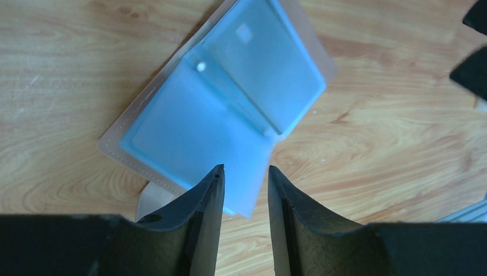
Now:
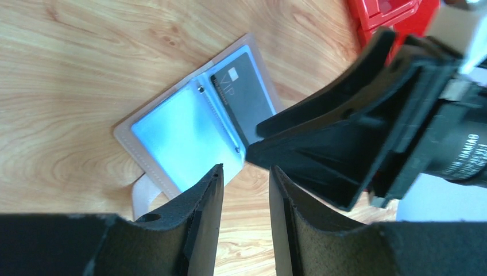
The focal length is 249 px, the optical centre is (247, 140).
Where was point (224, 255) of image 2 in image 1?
[251, 248]
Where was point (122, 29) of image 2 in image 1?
[52, 13]
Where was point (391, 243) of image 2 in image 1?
on the gripper
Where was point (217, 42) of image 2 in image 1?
out of view
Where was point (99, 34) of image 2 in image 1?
[19, 30]
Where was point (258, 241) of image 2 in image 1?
hidden
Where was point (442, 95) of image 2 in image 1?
out of view
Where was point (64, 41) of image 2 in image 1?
out of view
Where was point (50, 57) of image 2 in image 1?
out of view
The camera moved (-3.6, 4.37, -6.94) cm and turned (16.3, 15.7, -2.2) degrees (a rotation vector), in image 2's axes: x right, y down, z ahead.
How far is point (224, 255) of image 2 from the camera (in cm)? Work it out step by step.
In image 1: (251, 248)
Lens distortion: small
With the camera's turn undone = (251, 248) rotated by (-16.3, -15.7, 2.2) degrees = (168, 353)
Shift in y = 353 − 255 = 98 px
Pixels from centre = 353 − 140 = 213 px
Depth = (focal length × move down − pixels from centre × move ahead) ÷ shift = (249 × 4.37 − 213 × (-6.94)) ÷ 98 = (1088.13 − (-1478.22)) ÷ 98 = 2566.35 ÷ 98 = 26.2 cm
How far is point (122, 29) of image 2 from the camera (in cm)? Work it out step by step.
In image 1: (52, 13)
Lens distortion: small
With the camera's turn undone = (52, 13) rotated by (-16.3, -15.7, 2.2) degrees = (-49, 60)
Shift in x = -49 − 122 = -171 px
Pixels from centre = -49 − 247 = -296 px
Depth = (focal length × move right − pixels from centre × move ahead) ÷ shift = (249 × (-3.6) − (-296) × (-6.94)) ÷ (-171) = (-896.4 − 2054.24) ÷ (-171) = -2950.64 ÷ (-171) = 17.3 cm
